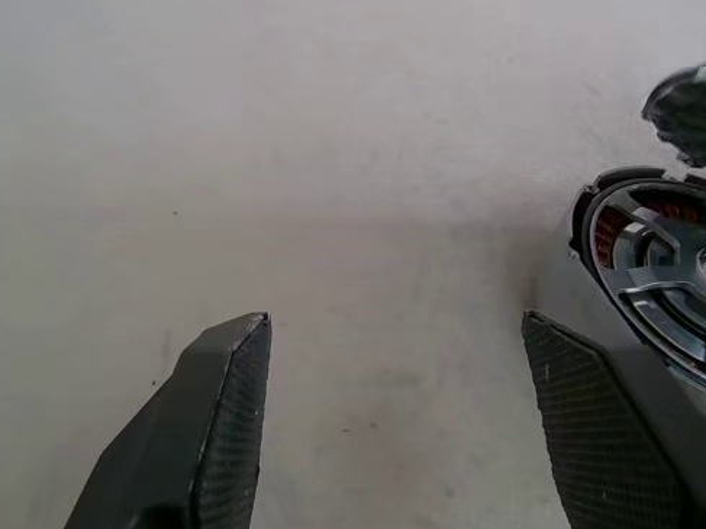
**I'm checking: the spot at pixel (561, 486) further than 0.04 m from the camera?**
yes

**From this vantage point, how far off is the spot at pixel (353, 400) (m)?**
around 0.153 m

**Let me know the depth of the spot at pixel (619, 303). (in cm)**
around 15.3 cm

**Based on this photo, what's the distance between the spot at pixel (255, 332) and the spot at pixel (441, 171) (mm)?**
around 153 mm

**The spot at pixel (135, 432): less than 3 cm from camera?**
no

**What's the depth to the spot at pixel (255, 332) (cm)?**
around 9.5 cm

